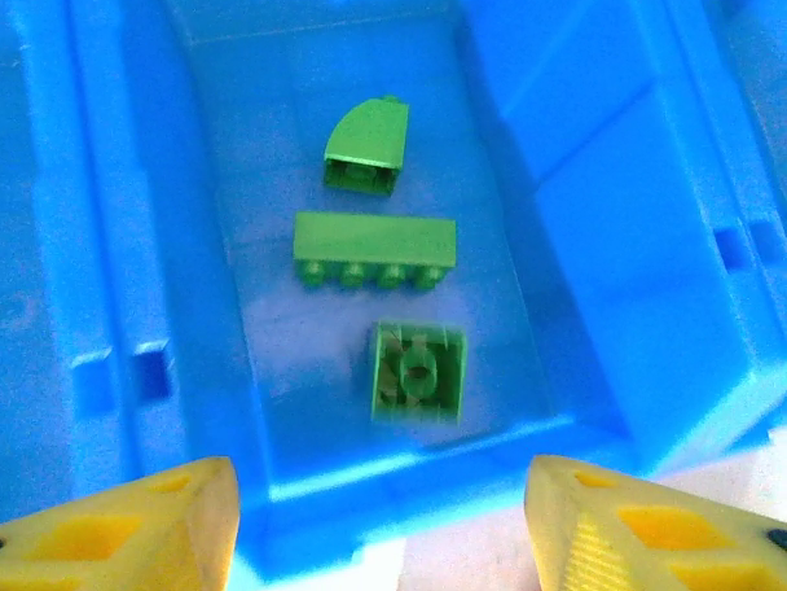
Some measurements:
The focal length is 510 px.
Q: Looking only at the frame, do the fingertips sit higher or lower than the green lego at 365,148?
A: Lower
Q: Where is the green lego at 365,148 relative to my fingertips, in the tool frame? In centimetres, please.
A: Left by 0.6 centimetres, then up by 3.6 centimetres, then forward by 13.8 centimetres
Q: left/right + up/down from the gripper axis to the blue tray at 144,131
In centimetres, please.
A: Left by 5.7 centimetres, then up by 5.4 centimetres
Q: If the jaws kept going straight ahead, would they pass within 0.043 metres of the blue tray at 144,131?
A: No
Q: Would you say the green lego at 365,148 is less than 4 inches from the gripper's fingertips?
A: No
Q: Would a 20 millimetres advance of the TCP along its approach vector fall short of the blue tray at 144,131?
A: Yes
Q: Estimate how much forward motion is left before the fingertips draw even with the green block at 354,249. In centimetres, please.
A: 11.4 centimetres
